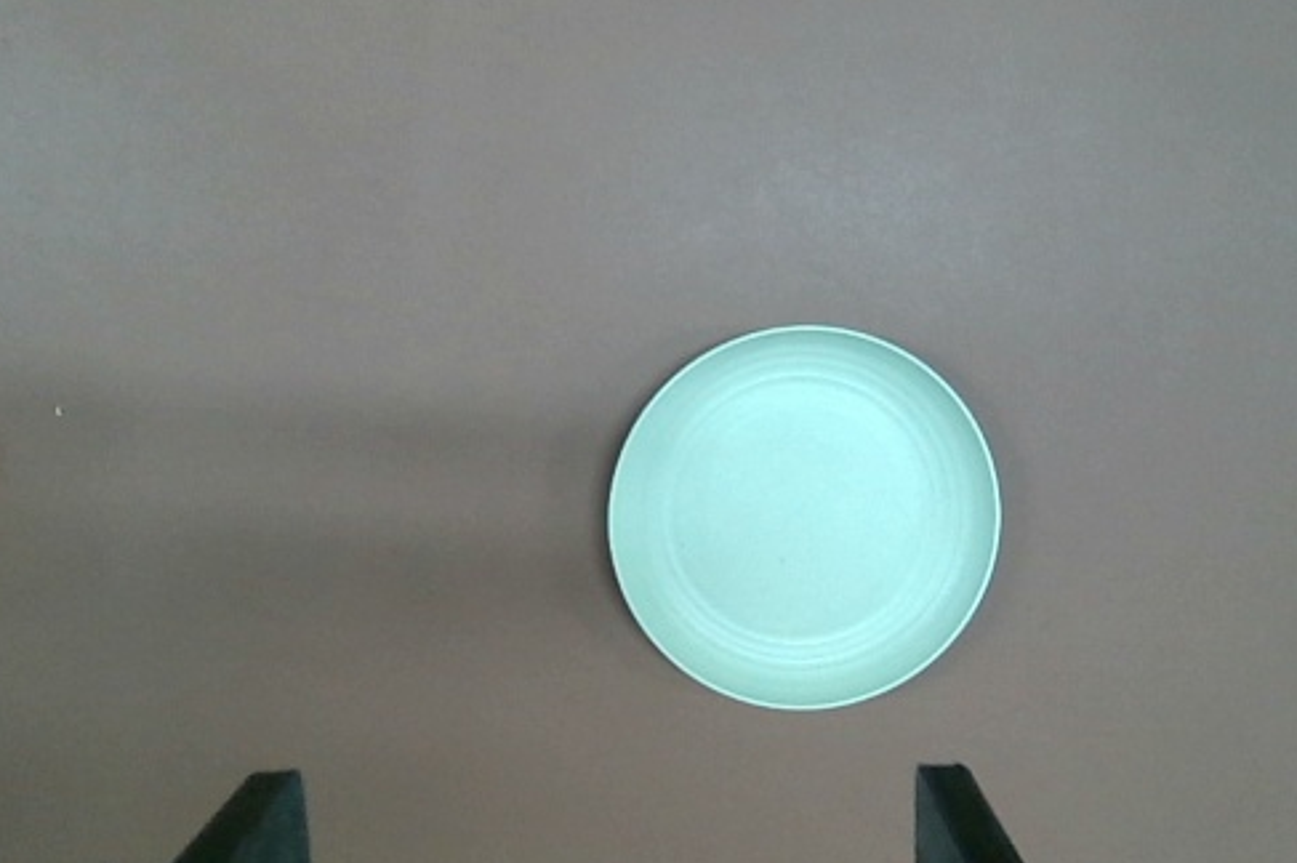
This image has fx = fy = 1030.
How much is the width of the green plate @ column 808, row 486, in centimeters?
About 22 centimeters across.
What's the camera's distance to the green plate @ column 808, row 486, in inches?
The green plate @ column 808, row 486 sits about 24 inches away.
